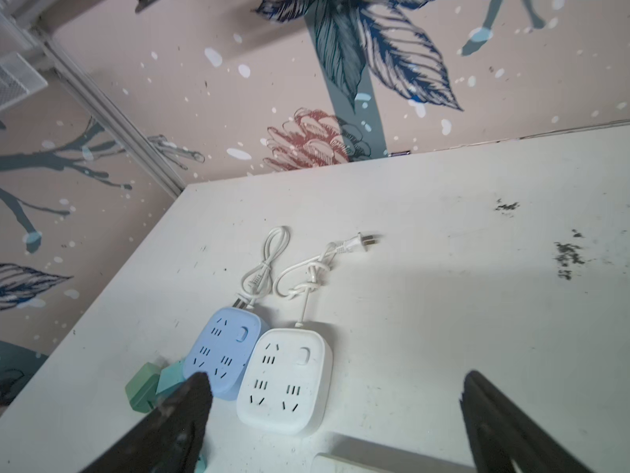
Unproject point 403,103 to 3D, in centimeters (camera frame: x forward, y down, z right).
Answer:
(46.3, -22.5, 16.0)

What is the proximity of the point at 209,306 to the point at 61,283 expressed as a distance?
41.4 centimetres

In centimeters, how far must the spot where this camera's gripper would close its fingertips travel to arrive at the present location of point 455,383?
22.3

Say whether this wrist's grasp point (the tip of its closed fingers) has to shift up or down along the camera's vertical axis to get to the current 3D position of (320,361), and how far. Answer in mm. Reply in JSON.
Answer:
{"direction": "down", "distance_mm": 78}

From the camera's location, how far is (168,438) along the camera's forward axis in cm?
7.6

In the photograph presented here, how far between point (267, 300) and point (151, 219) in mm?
556

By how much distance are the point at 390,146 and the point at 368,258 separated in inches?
10.12

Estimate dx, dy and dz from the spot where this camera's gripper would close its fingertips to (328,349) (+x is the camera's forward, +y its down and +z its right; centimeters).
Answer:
(21.1, 7.2, 1.0)

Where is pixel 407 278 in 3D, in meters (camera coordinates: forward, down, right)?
(0.340, 0.052, 0.122)

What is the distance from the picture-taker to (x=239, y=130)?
626 millimetres

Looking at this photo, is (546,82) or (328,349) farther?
(546,82)

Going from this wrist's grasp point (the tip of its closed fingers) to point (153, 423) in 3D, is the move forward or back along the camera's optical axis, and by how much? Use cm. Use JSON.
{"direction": "back", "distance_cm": 2.2}

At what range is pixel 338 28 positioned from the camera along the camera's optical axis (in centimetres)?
41.7

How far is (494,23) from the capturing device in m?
0.345

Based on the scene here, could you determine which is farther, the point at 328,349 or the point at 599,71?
the point at 599,71

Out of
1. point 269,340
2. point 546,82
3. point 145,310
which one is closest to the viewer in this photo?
point 269,340

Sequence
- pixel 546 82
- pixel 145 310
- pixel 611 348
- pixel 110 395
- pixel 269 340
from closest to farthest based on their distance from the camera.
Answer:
pixel 611 348 < pixel 269 340 < pixel 546 82 < pixel 110 395 < pixel 145 310

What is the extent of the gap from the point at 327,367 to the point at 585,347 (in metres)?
0.249

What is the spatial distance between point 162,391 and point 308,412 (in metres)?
0.213

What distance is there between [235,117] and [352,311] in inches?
18.98

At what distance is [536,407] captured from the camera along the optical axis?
0.712 feet

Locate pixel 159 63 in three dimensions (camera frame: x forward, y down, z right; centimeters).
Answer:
(56.6, -33.2, -31.6)

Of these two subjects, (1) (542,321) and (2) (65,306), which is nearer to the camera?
(1) (542,321)

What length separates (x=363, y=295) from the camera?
13.86 inches

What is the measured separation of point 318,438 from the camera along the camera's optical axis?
0.904ft

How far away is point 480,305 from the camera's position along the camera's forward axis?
28.4cm

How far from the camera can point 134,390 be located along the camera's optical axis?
0.380m
